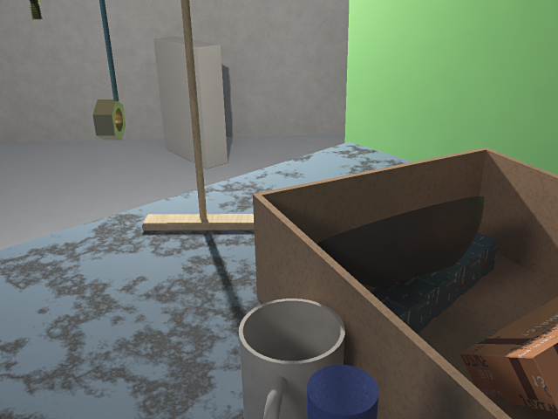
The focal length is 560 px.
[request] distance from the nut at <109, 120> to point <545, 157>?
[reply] 24.9 inches
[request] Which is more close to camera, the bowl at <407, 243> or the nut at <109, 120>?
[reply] The nut
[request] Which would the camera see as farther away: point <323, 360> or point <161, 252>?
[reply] Point <161, 252>
